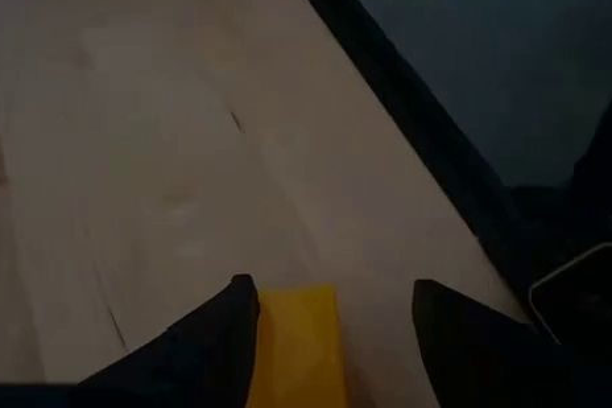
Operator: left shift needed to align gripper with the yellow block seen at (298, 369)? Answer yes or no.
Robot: Yes
